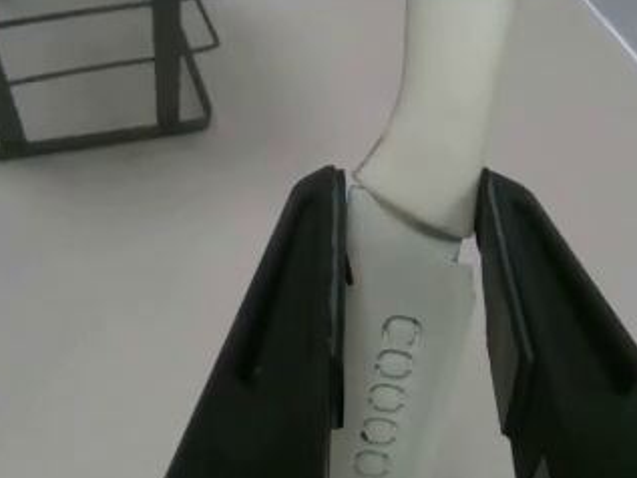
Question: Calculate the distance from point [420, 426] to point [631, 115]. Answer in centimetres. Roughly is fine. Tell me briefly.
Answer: Point [420, 426] and point [631, 115] sit about 49 cm from each other.

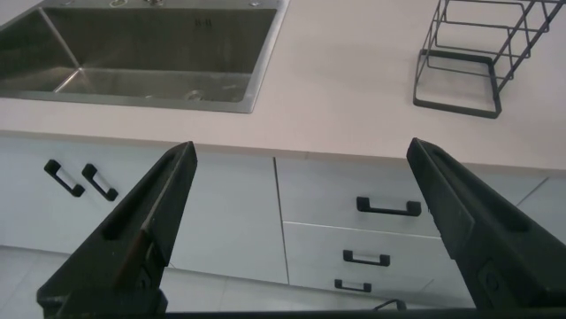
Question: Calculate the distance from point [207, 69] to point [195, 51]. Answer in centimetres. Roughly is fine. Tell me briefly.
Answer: Point [207, 69] and point [195, 51] sit about 6 cm from each other.

